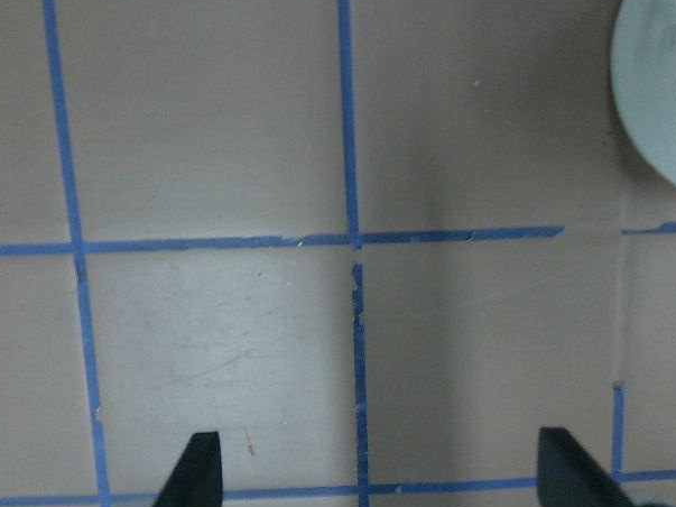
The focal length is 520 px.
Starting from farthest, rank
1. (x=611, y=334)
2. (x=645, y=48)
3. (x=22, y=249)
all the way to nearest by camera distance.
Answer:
1. (x=611, y=334)
2. (x=22, y=249)
3. (x=645, y=48)

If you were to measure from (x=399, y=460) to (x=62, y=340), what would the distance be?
32.0 cm

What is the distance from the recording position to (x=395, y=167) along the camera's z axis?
1.451 feet

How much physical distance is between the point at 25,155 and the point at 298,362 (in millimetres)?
289

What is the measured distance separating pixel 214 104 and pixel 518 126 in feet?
0.84

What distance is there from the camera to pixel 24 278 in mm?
444

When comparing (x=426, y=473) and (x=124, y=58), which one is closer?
(x=124, y=58)

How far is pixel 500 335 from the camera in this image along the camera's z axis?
0.47 metres

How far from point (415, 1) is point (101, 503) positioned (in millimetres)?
520

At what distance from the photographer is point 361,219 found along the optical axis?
44.7 centimetres

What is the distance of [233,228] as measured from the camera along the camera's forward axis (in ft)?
1.46

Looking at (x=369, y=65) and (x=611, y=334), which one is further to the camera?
(x=611, y=334)

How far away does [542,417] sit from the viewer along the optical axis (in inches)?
18.82

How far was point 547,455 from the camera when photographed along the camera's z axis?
0.455 ft

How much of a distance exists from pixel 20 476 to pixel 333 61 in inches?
18.18

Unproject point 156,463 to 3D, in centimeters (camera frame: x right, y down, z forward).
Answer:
(-16.5, 19.1, 47.1)

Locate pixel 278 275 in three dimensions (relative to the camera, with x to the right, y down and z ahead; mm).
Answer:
(-52, 19, 451)

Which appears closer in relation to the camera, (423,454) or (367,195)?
(367,195)

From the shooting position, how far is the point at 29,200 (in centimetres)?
43.5

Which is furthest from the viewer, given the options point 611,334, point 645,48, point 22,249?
point 611,334

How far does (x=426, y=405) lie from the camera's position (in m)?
0.47

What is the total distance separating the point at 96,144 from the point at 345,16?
0.756 ft

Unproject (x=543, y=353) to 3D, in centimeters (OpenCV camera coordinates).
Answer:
(18.5, 9.1, 46.9)
